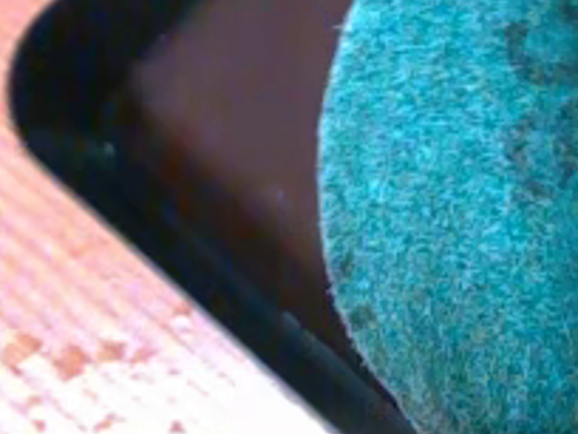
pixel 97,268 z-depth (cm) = 25.6
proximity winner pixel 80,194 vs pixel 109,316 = pixel 80,194
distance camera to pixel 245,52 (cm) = 25.2
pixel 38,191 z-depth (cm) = 26.1
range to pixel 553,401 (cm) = 7.9
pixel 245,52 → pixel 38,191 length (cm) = 6.4
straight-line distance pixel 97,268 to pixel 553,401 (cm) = 19.0
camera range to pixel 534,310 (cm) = 8.1
